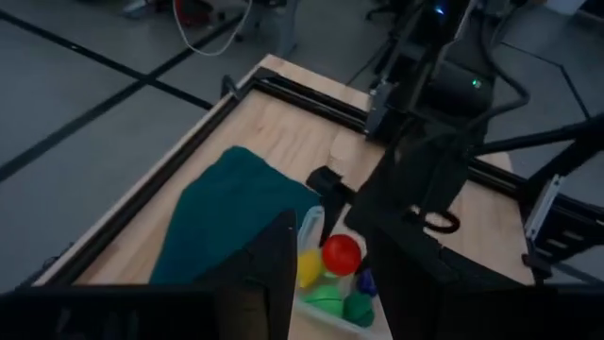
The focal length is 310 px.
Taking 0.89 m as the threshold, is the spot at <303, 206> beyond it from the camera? No.
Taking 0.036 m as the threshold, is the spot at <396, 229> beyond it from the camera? Yes.
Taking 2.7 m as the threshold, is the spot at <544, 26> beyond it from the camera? Yes.
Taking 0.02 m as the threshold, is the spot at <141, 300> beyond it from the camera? Yes.
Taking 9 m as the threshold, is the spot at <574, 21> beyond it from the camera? No.
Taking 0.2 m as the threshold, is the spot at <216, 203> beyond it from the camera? Yes.
